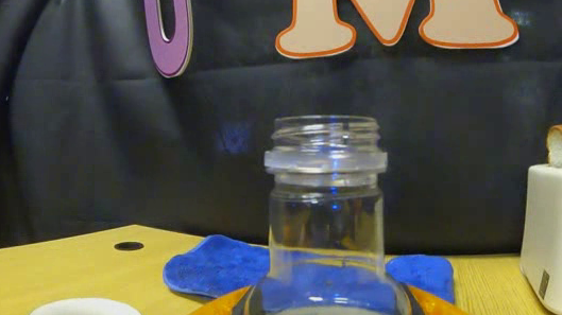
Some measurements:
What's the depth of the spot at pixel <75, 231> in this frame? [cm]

~69.0 cm

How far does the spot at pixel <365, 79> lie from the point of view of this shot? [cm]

~44.7 cm

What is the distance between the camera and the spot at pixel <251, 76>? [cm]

~52.5 cm

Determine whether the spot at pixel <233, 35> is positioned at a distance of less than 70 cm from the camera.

yes

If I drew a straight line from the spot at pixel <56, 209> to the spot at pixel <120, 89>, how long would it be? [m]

~0.358 m

